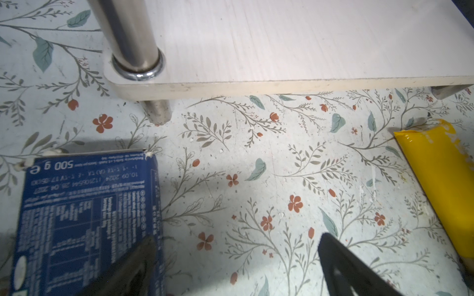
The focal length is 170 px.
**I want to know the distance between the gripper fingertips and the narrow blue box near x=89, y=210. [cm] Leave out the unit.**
9.1

